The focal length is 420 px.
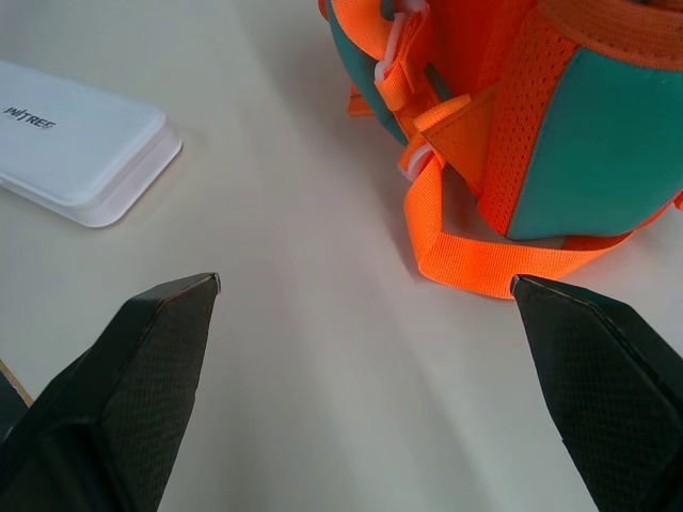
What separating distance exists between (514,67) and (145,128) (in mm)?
177

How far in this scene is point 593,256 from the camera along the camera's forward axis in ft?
0.531

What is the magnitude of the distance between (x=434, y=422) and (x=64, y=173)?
0.669 feet

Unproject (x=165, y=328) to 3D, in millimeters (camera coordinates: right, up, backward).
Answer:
(-29, -12, -72)

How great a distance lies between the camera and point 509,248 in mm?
165

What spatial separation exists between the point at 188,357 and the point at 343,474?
0.308 ft

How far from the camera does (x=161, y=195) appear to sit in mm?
235

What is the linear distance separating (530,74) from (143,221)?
0.641 ft

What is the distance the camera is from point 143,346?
0.209 ft

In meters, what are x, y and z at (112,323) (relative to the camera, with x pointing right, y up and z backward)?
(-0.036, -0.011, -0.068)

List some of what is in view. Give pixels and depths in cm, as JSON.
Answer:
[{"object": "white box", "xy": [79, 144], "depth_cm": 21.4}, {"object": "backpack", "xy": [556, 117], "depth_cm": 11.5}]

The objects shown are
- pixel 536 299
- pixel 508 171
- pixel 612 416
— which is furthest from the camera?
pixel 508 171

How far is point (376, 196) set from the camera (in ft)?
0.694

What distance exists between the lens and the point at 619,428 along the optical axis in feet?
0.210

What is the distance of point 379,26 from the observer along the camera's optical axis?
6.37 inches

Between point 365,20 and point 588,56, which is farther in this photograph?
point 365,20

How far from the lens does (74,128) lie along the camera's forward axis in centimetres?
22.1

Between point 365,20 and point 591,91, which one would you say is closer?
point 591,91
